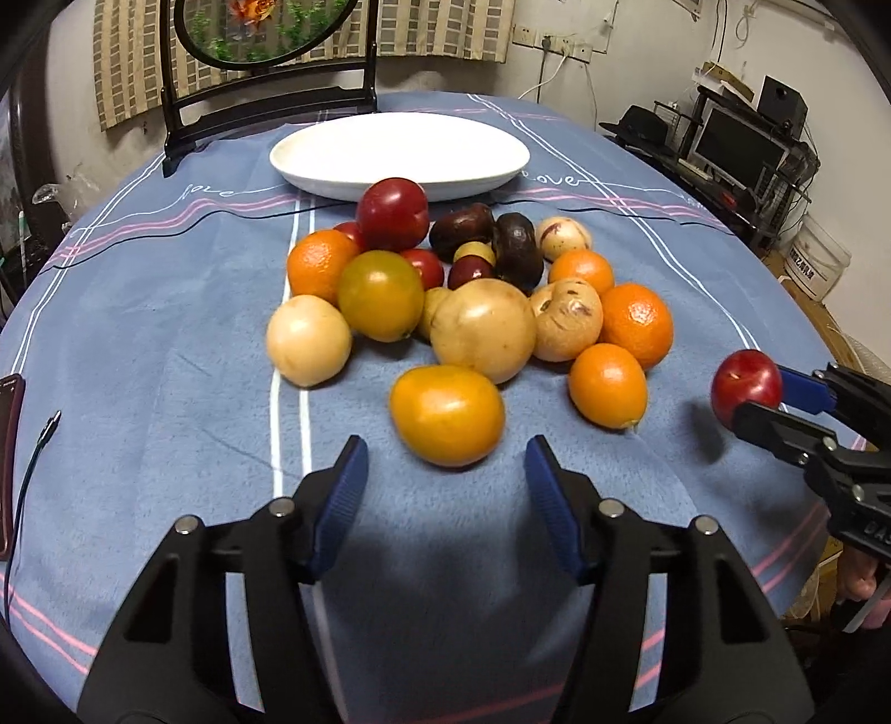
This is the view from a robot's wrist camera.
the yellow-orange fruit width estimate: 40 millimetres
